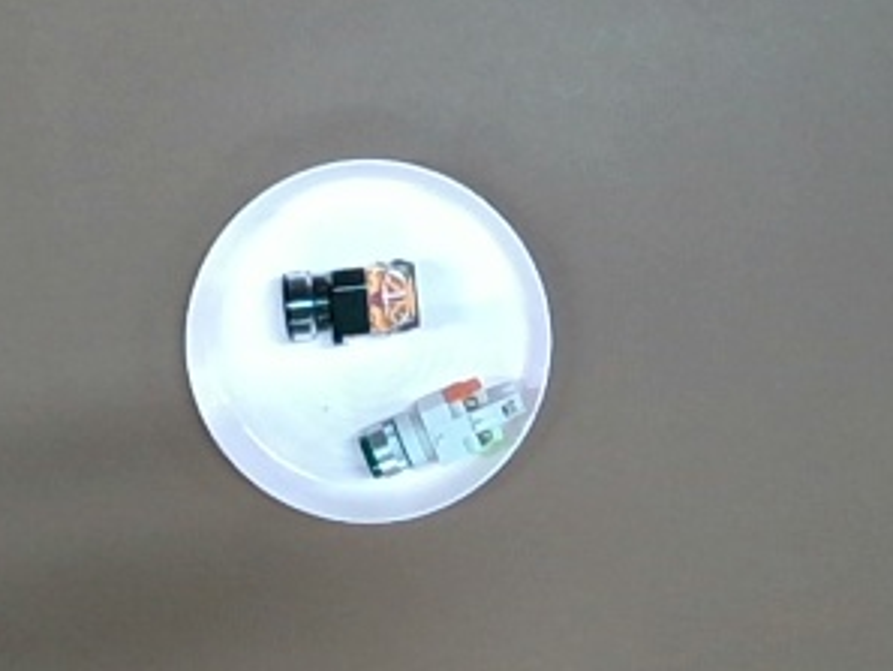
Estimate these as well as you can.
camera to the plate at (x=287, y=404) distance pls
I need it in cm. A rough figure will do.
Roughly 60cm

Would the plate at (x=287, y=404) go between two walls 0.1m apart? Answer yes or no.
No

